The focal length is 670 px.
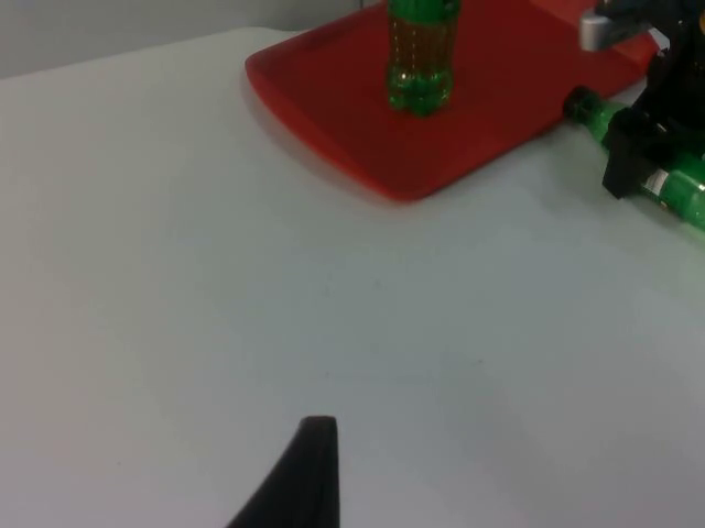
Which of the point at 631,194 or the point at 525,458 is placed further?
the point at 631,194

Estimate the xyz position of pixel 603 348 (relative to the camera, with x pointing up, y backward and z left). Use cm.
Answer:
(-5.0, -47.1, -17.1)

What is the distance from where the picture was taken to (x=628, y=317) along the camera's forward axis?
489 mm

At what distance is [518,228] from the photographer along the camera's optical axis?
1.788 feet

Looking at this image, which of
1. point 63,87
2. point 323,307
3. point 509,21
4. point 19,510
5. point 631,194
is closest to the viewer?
point 19,510

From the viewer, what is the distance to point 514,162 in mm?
597

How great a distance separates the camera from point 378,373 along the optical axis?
0.459 m

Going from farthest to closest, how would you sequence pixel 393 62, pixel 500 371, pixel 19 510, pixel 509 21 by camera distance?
pixel 509 21
pixel 393 62
pixel 500 371
pixel 19 510

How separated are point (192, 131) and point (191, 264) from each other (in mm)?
165

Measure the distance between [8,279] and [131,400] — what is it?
154 mm

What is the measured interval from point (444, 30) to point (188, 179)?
0.251 m

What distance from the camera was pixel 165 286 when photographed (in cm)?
50.8

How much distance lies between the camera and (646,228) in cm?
54.5

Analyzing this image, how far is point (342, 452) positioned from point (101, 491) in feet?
0.475

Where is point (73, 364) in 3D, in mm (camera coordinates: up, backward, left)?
(-61, -465, 193)

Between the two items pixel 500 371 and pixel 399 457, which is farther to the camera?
pixel 500 371

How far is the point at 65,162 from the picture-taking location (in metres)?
0.600

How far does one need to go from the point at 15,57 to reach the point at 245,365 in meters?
0.432

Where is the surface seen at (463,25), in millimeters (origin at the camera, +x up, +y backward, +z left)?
(271, -735, -115)

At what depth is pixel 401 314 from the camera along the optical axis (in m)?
0.490

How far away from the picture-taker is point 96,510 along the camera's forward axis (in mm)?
399

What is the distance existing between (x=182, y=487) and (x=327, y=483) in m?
0.352

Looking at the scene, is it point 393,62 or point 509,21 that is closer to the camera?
point 393,62
